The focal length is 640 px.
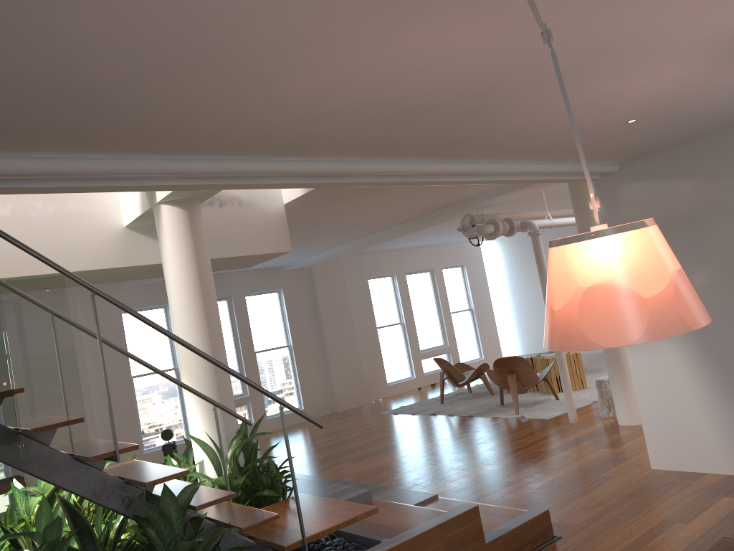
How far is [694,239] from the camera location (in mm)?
4461

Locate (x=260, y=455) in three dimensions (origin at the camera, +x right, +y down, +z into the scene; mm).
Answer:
(-1428, 2418, 8526)

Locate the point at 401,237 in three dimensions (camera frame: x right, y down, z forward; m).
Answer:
(0.60, -0.65, 10.94)

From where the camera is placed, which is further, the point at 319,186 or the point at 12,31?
the point at 319,186

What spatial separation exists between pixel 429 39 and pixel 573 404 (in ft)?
19.1

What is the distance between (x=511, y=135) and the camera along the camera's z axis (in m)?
3.40

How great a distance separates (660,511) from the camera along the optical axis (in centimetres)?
401

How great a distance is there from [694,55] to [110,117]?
7.54 ft

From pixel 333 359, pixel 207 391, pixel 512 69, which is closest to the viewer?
pixel 512 69

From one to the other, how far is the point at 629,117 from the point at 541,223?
13.3 feet

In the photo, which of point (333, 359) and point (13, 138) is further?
point (333, 359)

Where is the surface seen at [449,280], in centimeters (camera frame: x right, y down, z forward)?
(179, 10, 1388)

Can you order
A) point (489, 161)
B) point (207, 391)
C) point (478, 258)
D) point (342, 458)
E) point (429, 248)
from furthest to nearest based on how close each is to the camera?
point (478, 258) → point (429, 248) → point (342, 458) → point (207, 391) → point (489, 161)

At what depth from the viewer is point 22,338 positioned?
14.8ft

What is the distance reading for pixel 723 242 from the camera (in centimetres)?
431

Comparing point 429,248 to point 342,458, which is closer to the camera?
point 342,458

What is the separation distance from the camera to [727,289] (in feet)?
14.2

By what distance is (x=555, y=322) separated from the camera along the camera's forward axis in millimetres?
1395

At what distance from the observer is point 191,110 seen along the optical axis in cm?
220

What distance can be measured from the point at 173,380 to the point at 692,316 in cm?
298

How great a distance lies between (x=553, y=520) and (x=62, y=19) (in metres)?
4.01

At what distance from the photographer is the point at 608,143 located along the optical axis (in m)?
4.06

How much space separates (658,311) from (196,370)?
3.51 meters
